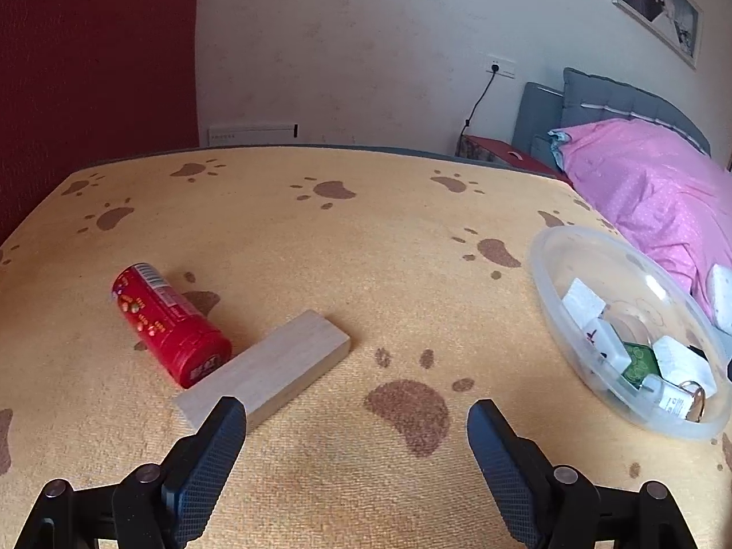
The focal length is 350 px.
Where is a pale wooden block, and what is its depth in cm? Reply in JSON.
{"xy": [268, 372], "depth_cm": 16.0}
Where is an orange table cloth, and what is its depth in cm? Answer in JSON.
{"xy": [354, 240], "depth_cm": 27.1}
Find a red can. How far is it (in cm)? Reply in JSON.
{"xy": [169, 322], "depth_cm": 15.6}
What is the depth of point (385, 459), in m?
0.149
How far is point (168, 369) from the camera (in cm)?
14.9
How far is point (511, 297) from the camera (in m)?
0.243
